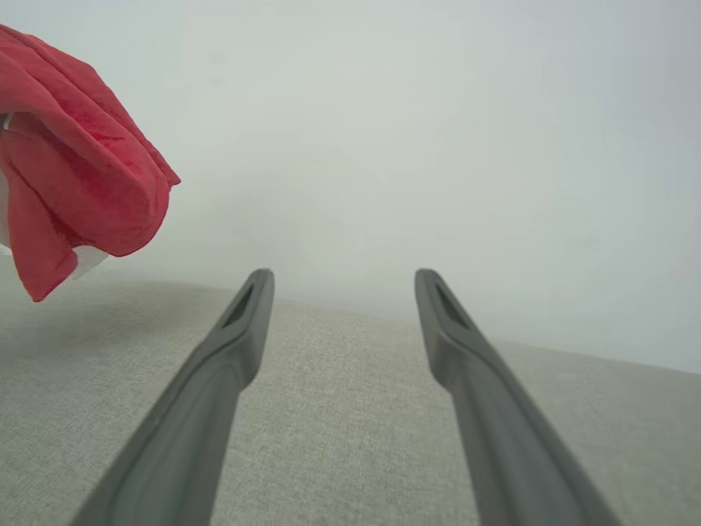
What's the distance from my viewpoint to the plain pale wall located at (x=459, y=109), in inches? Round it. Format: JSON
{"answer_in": 18}

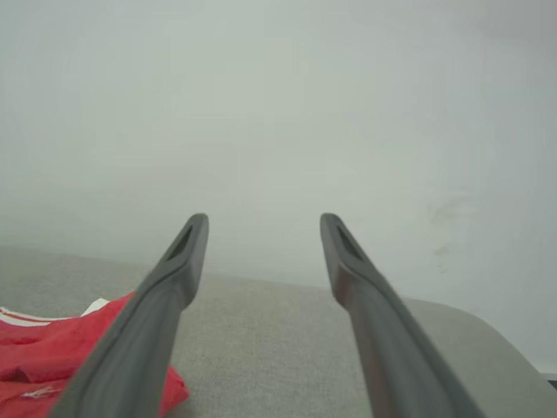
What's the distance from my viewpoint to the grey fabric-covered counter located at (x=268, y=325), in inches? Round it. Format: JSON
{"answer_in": 14}

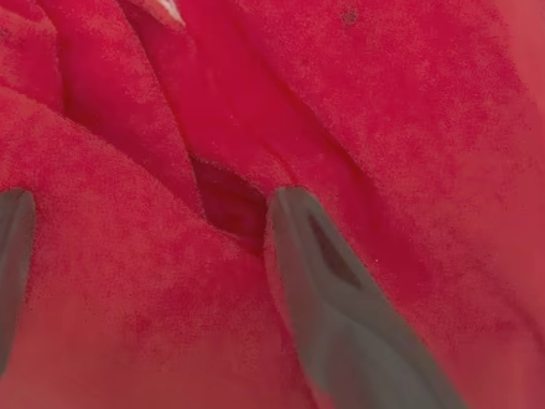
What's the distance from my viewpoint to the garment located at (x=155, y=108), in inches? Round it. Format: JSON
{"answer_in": 5}

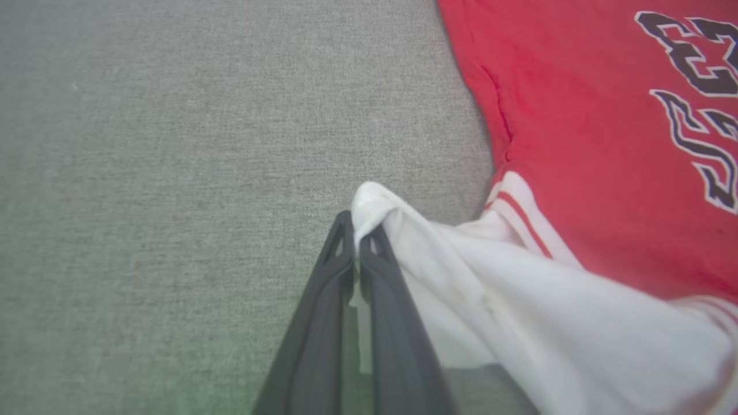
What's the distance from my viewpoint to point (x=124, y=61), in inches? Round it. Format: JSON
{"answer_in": 6}

